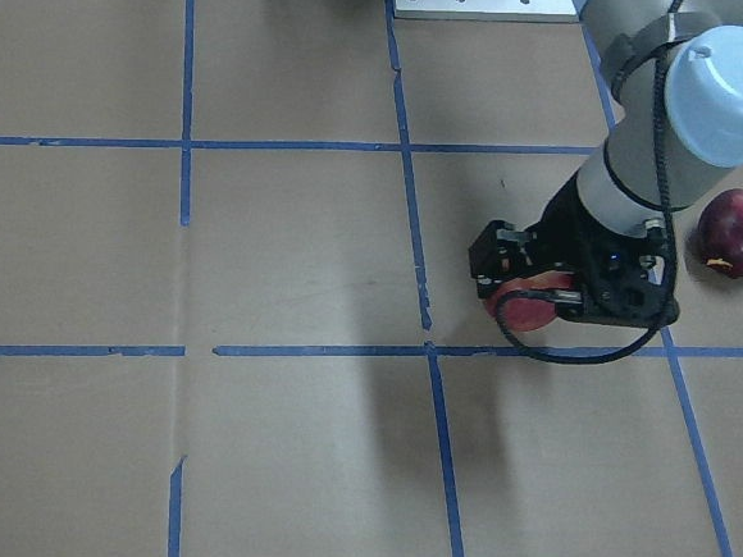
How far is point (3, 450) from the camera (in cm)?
79.9
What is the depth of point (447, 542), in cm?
77.5
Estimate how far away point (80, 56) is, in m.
1.02
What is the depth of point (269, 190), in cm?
94.7
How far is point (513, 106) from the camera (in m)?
1.02
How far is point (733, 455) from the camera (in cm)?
83.1
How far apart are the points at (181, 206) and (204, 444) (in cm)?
25.3
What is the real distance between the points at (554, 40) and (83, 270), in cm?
61.9
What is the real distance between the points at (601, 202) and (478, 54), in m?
0.46
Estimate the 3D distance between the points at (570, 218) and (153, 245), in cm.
41.8
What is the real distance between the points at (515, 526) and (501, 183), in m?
0.36
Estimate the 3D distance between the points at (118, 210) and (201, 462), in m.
0.28
